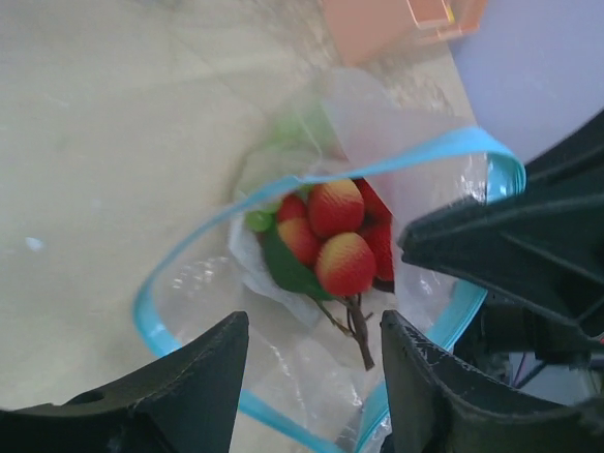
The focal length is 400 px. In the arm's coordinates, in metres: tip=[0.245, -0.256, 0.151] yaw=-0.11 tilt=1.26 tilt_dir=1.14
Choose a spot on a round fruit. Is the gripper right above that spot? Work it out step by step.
Round fruit: at (345, 268)
Going straight down, the gripper lands at: (163, 340)
Error right in the image ≈ 0.072 m
Error up in the image ≈ 0.042 m
Image right, in the arm's axes = (cos(yaw), sin(yaw)) = (cos(-0.11), sin(-0.11)) = (0.994, -0.110)
Image up, in the arm's axes = (-sin(yaw), cos(yaw)) = (0.110, 0.994)
Move = error right · image right + error up · image up = 0.072 · (0.994, -0.110) + 0.042 · (0.110, 0.994) = (0.076, 0.034) m
Target = tip + move = (0.245, -0.256) + (0.076, 0.034) = (0.321, -0.222) m
Distance to move = √(0.076² + 0.034²) = 0.083 m
Lined up (within 0.02 m)? 0.083 ≥ 0.02, so no
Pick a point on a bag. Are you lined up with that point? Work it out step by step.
Bag: at (308, 387)
Going straight down, the gripper lands at: (163, 340)
Error right in the image ≈ 0.121 m
Error up in the image ≈ -0.029 m
Image right, in the arm's axes = (cos(yaw), sin(yaw)) = (cos(-0.11), sin(-0.11)) = (0.994, -0.110)
Image up, in the arm's axes = (-sin(yaw), cos(yaw)) = (0.110, 0.994)
Move = error right · image right + error up · image up = 0.121 · (0.994, -0.110) + (-0.029) · (0.110, 0.994) = (0.117, -0.042) m
Target = tip + move = (0.245, -0.256) + (0.117, -0.042) = (0.362, -0.298) m
Distance to move = √(0.117² + (-0.042)²) = 0.124 m
Lined up (within 0.02 m)? 0.124 ≥ 0.02, so no
